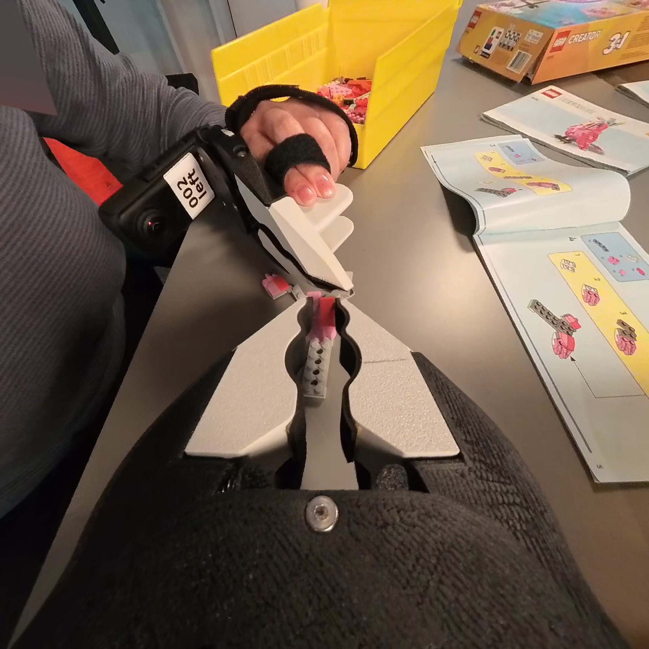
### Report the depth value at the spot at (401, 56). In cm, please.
28.3 cm

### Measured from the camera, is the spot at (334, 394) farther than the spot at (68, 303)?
nope

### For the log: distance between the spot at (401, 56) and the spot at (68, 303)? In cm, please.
40.1 cm

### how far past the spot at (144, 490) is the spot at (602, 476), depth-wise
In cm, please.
8.7 cm

